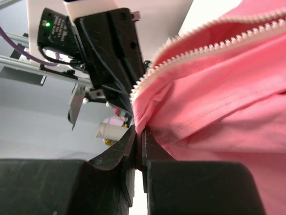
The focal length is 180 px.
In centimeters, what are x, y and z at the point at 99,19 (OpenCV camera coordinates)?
(-5.0, -9.0, 18.2)

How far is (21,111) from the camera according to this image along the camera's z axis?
7.767 feet

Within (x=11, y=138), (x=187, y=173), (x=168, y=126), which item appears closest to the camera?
(x=187, y=173)

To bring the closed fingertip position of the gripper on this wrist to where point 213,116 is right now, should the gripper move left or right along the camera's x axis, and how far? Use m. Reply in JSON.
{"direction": "right", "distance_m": 0.050}

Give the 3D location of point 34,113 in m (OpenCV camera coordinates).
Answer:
(-1.558, 0.102, 2.411)

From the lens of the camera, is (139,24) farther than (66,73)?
Yes

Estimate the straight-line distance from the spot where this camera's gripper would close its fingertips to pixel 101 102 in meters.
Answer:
1.388

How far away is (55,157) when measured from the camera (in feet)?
7.520

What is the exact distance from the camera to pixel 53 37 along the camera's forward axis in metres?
0.249

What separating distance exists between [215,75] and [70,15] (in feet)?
0.544

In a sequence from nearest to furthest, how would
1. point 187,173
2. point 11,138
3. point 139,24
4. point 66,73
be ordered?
point 187,173 → point 66,73 → point 139,24 → point 11,138

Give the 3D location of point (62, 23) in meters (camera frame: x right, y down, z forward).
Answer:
(-0.121, -0.118, 0.248)

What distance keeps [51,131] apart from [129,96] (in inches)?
102.65

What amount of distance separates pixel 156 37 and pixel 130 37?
0.586 meters

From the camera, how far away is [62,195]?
0.098ft

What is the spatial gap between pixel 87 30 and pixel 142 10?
561 millimetres

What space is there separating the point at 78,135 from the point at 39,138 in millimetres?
492

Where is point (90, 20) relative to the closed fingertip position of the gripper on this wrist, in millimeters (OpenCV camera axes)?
(-53, -108, 31)

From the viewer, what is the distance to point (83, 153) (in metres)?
2.417

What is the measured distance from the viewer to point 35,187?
1.21 inches

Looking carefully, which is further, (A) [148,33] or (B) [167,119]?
(A) [148,33]

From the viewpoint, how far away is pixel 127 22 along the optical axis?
0.192 meters

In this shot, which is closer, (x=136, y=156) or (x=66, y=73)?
(x=136, y=156)

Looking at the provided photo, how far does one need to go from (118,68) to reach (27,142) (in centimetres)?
264.5

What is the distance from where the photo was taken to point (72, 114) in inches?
34.56

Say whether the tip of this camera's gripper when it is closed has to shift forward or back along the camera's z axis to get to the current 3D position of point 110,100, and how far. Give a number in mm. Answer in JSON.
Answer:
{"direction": "forward", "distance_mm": 68}

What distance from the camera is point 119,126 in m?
0.944
